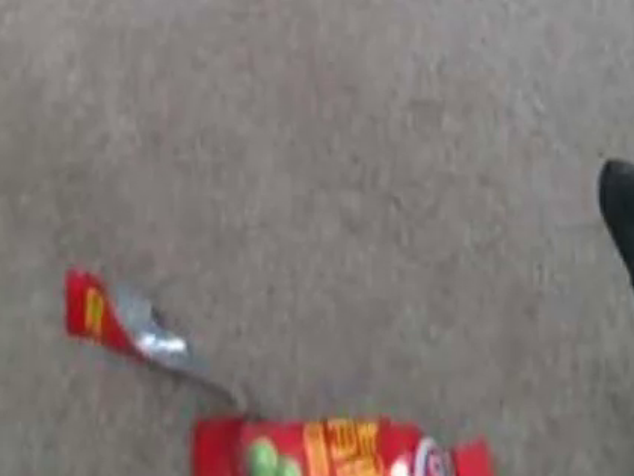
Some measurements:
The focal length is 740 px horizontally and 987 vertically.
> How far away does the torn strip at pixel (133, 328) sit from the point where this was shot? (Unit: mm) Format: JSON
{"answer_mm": 195}
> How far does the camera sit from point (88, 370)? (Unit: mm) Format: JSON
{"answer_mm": 191}
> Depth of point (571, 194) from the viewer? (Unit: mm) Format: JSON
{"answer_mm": 219}
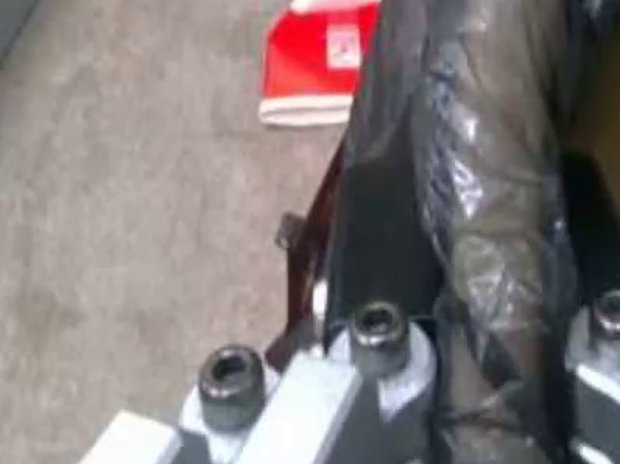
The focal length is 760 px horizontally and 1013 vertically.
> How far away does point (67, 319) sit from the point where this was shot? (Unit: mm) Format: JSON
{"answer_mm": 634}
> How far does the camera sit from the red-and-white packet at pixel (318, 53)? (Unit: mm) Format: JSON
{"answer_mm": 648}
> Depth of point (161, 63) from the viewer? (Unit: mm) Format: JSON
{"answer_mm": 723}
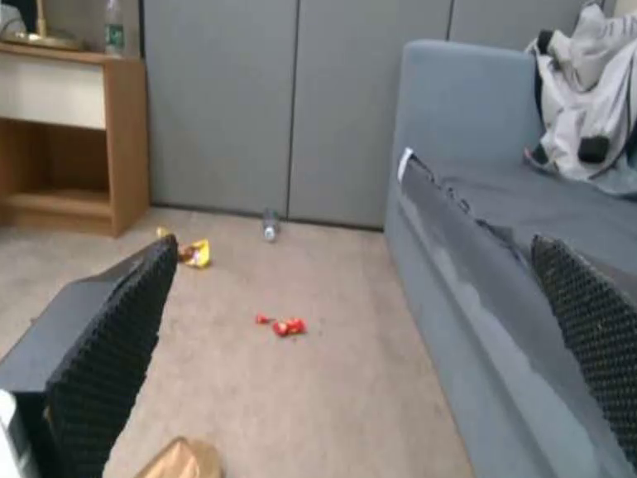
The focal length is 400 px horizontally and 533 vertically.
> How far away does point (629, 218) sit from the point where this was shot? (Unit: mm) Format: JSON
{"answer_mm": 919}
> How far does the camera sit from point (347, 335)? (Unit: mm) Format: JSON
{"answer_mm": 1034}
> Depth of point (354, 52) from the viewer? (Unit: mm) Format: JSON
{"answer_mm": 1577}
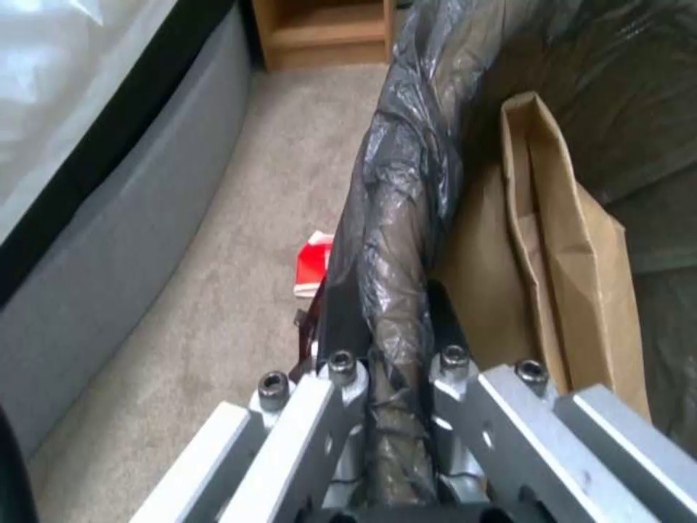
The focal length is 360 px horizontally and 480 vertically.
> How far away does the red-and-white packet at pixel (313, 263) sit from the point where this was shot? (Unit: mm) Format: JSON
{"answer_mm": 663}
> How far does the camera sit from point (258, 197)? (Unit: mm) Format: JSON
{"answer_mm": 827}
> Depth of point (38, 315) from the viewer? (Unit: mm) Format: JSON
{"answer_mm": 473}
